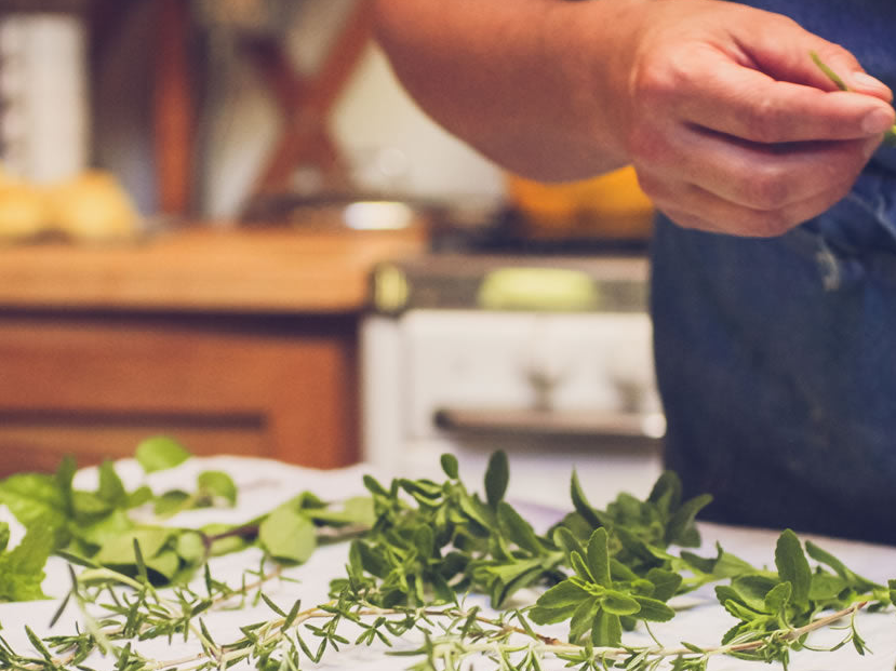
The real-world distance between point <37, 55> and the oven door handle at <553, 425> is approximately 1.03 m.
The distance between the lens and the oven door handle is 2.52 m.
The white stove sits 2.55 m from the camera.
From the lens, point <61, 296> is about 2.65 m away.
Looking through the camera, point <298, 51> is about 3.32 m away.
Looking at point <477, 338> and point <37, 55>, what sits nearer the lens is point <477, 338>.
